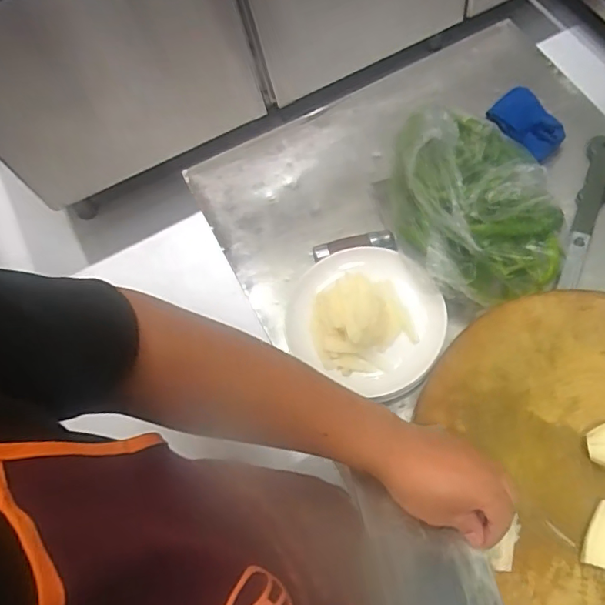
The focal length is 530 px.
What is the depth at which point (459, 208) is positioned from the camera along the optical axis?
2.017 feet

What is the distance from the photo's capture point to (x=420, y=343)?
617 mm

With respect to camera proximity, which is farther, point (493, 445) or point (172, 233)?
point (172, 233)

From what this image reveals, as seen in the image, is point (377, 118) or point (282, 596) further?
point (377, 118)

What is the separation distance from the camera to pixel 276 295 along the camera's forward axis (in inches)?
28.33

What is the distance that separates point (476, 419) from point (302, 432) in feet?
0.716

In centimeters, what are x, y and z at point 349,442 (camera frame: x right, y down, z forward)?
(3.9, 11.0, 40.6)

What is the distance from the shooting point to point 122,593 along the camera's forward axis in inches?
9.81

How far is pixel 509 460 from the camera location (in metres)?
0.501

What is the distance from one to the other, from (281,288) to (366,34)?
131.3 centimetres

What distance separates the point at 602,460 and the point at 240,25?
1452 millimetres

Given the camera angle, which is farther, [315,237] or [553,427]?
[315,237]

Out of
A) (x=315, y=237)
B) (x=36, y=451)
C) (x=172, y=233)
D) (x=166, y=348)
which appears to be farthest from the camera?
(x=172, y=233)

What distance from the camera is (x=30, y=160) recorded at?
1680 mm

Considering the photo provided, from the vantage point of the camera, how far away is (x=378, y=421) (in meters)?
0.417

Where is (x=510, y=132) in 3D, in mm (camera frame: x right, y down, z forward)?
(301, -244, 729)

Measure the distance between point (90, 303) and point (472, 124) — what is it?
21.37 inches

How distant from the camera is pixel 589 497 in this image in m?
0.476

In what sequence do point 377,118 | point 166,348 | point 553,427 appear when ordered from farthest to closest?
point 377,118
point 553,427
point 166,348

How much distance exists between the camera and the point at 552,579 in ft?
1.480

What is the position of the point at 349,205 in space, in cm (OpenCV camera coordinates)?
(7.0, -13.8, 74.9)

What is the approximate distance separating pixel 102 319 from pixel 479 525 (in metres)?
0.346

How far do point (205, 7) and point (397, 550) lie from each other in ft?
4.729
